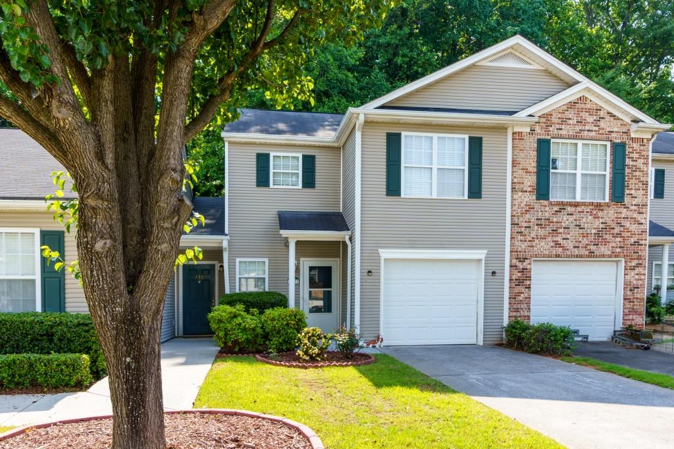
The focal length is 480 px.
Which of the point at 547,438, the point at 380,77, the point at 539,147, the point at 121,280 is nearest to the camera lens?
the point at 121,280

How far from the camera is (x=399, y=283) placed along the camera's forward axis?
11430 millimetres

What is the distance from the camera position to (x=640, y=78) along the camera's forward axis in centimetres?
2909

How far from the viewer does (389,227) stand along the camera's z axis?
447 inches

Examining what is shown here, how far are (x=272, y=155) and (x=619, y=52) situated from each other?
26250 mm

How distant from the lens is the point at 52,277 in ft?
32.6

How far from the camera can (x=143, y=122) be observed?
14.7 feet

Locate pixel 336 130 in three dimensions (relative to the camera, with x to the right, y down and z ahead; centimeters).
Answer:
(-1, -273, 1403)

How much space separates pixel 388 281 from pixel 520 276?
129 inches

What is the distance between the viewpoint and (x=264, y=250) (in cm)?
1284

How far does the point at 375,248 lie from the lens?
11242 mm

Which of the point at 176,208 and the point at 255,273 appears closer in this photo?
the point at 176,208

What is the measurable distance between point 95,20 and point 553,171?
10.8m

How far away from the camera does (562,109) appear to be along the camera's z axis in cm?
1187

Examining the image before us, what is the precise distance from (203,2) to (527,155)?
9.51 meters

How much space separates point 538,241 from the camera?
11820 mm

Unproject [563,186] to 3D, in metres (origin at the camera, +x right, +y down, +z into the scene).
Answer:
(5.58, -0.94, 11.95)

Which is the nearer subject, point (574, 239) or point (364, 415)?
point (364, 415)

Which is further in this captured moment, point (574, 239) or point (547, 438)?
point (574, 239)

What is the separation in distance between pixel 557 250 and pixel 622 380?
425cm

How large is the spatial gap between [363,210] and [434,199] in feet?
5.65

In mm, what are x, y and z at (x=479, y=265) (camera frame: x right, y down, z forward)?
(3455, 1005, 11742)

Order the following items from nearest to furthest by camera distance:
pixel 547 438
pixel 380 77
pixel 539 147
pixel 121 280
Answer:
pixel 121 280 < pixel 547 438 < pixel 539 147 < pixel 380 77
